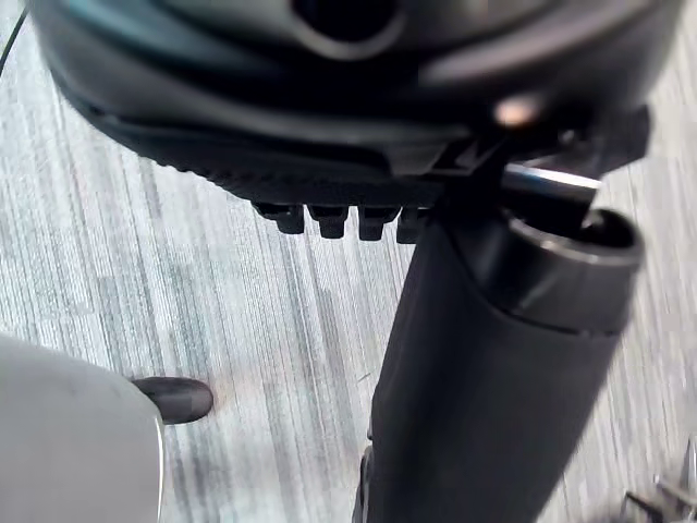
**distance from camera to the point at (624, 181)?**
102.4 centimetres.

**Depth to the point at (219, 291), please.**
I'd estimate 52.2 centimetres.

**Range to the point at (653, 392)?**
The point at (653, 392) sits about 102.4 centimetres away.

**Guess how far the point at (344, 429) is from the lens.**
Looks like 58.1 centimetres.

**Distance from the point at (219, 291) to the point at (112, 279)?**
Close to 14.4 centimetres.

**How far away does the point at (43, 193) sit from the point where this was shot?**
About 45.4 centimetres.

**The point at (112, 279): more than 80 centimetres from the lens or not? (yes/no)**
no

